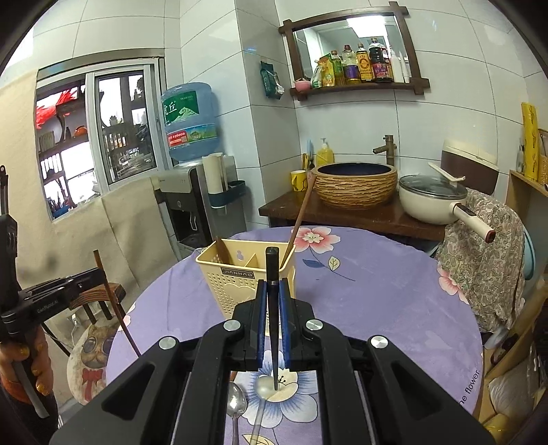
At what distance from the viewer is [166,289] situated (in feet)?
1.60

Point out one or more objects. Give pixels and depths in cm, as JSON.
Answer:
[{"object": "purple flowered tablecloth", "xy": [377, 291], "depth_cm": 38.0}, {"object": "metal spoon", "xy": [236, 406], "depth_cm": 21.3}]

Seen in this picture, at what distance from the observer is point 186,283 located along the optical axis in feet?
1.65

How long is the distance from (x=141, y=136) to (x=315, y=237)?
1.12 m

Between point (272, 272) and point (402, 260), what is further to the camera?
point (402, 260)

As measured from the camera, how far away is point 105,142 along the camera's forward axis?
78.5 cm

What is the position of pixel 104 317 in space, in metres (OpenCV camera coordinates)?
(-0.600, 0.307, 0.516)

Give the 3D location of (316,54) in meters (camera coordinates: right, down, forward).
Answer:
(0.250, -1.016, 0.873)

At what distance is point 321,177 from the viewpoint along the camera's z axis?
0.79 m

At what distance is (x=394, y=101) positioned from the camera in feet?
2.58

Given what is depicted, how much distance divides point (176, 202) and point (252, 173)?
407mm

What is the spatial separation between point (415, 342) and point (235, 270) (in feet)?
1.02

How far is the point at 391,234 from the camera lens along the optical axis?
67.6 cm

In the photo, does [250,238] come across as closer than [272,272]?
No

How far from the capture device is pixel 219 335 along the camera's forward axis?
0.225ft

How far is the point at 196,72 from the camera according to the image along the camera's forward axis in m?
0.89

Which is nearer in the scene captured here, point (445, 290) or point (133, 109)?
point (445, 290)

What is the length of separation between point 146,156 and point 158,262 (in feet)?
2.04
